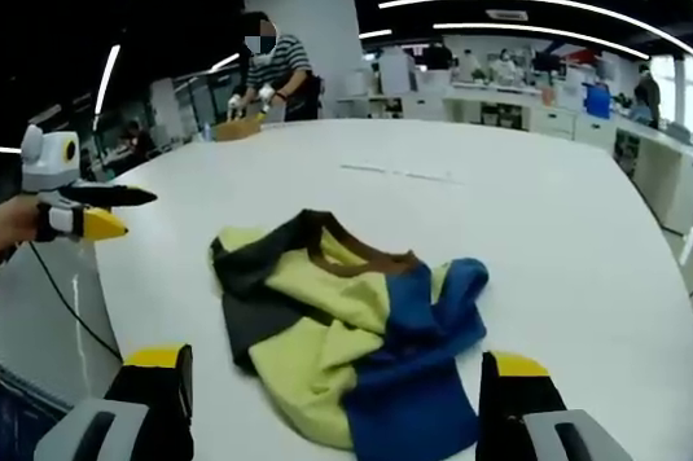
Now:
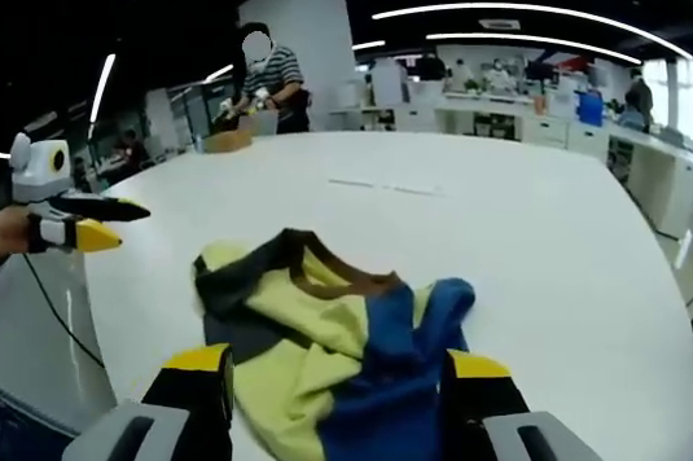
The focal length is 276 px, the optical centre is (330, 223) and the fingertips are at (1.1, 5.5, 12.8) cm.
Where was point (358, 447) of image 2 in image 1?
[382, 420]
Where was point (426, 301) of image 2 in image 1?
[443, 279]
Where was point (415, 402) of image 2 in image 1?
[436, 373]
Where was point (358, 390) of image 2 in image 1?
[379, 364]
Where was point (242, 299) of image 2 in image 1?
[262, 279]
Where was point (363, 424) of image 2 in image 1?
[386, 396]
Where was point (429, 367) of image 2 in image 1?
[449, 340]
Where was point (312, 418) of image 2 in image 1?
[336, 392]
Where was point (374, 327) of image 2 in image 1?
[395, 303]
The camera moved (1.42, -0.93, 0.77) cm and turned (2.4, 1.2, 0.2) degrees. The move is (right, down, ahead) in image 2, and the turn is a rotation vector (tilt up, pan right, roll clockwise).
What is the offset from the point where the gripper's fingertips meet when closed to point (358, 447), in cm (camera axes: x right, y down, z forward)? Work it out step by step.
Same point in image 1: (382, 420)
Lens distortion: too large to triangulate
Depth by eye ≈ 13.8 cm
Right of the camera ≈ 1.9 cm
Down from the camera ≈ 14.9 cm
From the fingertips = (right, down, depth) - fingertips = (1.9, 14.9, 13.8) - (1.1, 5.5, 12.8) = (0.8, 9.4, 1.0) cm
Between the fingers? no
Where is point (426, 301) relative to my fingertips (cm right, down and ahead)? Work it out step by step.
Same point in image 1: (443, 279)
Lens distortion: too large to triangulate
Depth by eye ≈ 23.4 cm
Right of the camera ≈ 8.8 cm
Down from the camera ≈ 7.1 cm
From the fingertips = (right, down, depth) - fingertips = (8.8, 7.1, 23.4) - (1.1, 5.5, 12.8) = (7.7, 1.6, 10.6) cm
Between the fingers? no
